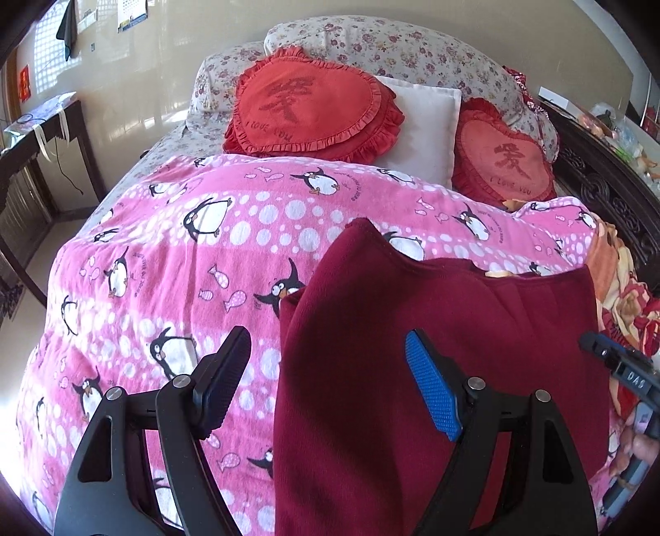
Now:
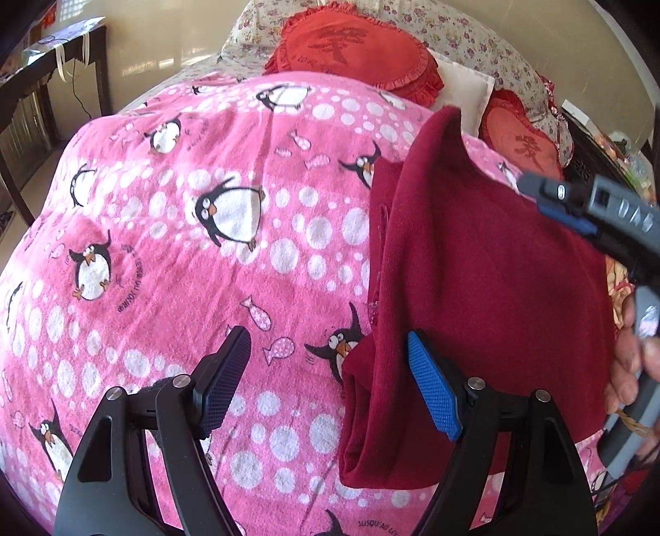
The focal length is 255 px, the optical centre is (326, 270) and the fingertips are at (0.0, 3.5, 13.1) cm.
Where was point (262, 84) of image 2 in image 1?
[191, 200]
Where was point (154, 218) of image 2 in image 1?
[125, 358]
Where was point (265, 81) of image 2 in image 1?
[194, 194]
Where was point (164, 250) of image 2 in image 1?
[137, 387]
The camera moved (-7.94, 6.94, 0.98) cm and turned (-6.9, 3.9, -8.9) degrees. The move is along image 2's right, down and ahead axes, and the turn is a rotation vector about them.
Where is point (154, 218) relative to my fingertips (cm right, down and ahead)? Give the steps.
Same point in image 1: (125, 358)
Lens distortion: too large to triangulate
Depth ≈ 15.2 cm
Right of the camera ≈ -12.6 cm
Down from the camera ≈ -3.8 cm
Offset = (right, down, depth) − fingertips = (-12.6, -3.8, 15.2) − (0.0, 3.5, 13.1) = (-12.6, -7.3, 2.1) cm
Between the fingers? no
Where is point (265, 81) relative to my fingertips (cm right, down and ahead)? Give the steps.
Same point in image 1: (194, 194)
Lens distortion: large, but it mostly cancels out here
Without the rotation = (194, 194) rotated by (6.9, -3.9, 8.9) degrees = (181, 132)
Disparity in x = 181 − 265 = -84 px
Pixels from centre = 181 − 326 = -145 px
Depth = (focal length × move right − pixels from centre × move ahead) / disparity = (255 × (-7.94) − (-145) × 0.98) / (-84) = (-2024.7 − (-142.1)) / (-84) = -1882.6 / (-84) = 22.4 cm
Right of the camera ≈ -6.9 cm
Down from the camera ≈ -21.3 cm
Offset = (right, down, depth) − fingertips = (-6.9, -21.3, 22.4) − (0.0, 3.5, 13.1) = (-6.9, -24.8, 9.3) cm
Between the fingers? no
